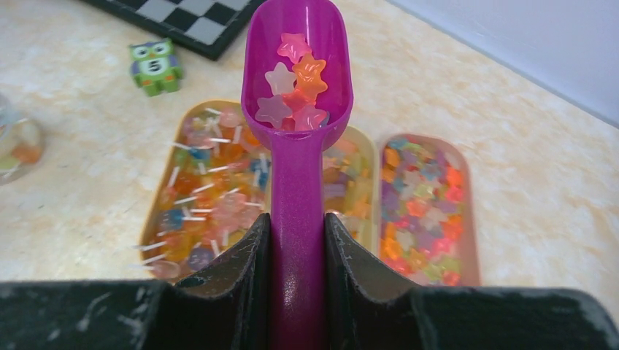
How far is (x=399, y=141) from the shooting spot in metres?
0.34

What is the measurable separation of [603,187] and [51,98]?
678 mm

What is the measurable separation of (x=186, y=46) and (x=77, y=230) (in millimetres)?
245

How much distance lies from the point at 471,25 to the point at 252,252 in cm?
53.7

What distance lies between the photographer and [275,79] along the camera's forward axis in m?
0.19

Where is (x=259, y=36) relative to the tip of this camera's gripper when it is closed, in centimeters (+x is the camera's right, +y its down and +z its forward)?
(-2.6, -10.6, 4.1)

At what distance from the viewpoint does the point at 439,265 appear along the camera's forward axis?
0.32m

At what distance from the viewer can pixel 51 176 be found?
0.32 metres

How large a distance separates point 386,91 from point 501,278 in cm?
25.9

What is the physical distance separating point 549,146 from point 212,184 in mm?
430

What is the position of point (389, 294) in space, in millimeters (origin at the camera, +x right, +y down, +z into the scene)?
(16, 23, 62)

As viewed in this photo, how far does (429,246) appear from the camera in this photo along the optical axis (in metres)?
0.32

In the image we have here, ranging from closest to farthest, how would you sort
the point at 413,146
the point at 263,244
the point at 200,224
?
the point at 263,244 < the point at 200,224 < the point at 413,146

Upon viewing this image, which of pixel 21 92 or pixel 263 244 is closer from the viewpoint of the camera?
pixel 263 244

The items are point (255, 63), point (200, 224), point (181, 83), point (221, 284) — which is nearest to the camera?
point (221, 284)

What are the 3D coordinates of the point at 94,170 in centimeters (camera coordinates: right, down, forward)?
(-22.6, -0.7, 32.8)

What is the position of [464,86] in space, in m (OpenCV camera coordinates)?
(0.218, -0.128, 0.441)

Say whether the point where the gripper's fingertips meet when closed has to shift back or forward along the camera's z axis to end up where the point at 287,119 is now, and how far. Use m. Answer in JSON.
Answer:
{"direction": "forward", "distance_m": 0.027}

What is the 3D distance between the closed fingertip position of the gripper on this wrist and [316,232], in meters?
0.03

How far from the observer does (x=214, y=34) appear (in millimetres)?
397

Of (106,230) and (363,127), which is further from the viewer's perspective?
(363,127)

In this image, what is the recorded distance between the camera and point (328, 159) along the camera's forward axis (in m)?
0.33

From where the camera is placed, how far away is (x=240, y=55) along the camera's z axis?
414 millimetres

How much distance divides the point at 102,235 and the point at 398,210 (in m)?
0.29

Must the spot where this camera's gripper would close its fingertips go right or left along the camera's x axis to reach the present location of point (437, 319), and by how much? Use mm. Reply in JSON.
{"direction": "right", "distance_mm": 17}

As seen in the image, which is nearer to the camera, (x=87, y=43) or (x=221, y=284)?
(x=221, y=284)

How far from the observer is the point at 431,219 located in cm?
33.0
